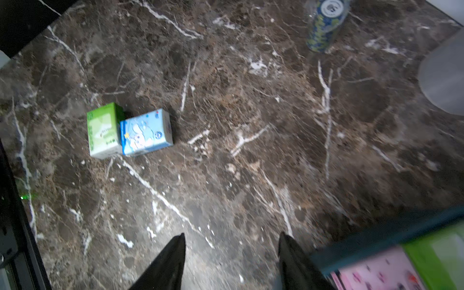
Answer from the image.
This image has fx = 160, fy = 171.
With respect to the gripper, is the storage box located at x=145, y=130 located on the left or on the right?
left
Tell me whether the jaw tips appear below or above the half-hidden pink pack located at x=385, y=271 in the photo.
above
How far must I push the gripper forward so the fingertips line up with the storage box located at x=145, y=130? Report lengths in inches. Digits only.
6.6
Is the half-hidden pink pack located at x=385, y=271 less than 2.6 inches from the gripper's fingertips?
no
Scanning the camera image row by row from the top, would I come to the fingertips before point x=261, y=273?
yes
